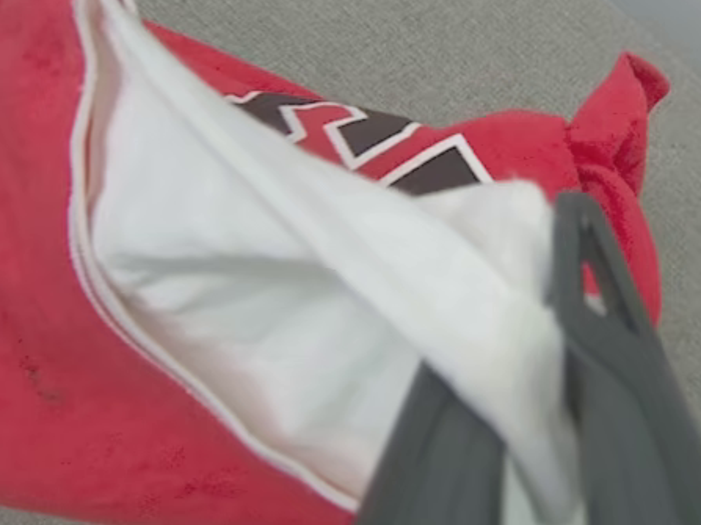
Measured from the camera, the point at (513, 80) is thirty-three centimetres away.
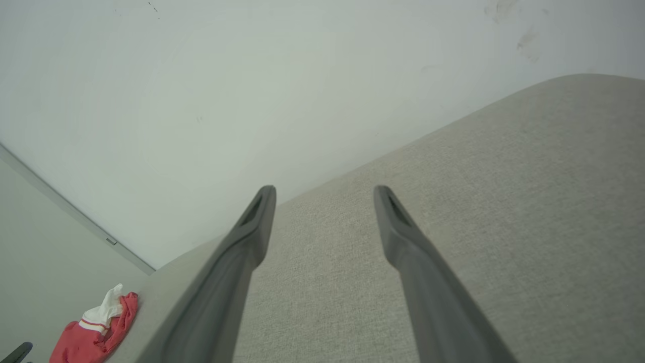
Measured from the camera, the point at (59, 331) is sixty-nine centimetres away.
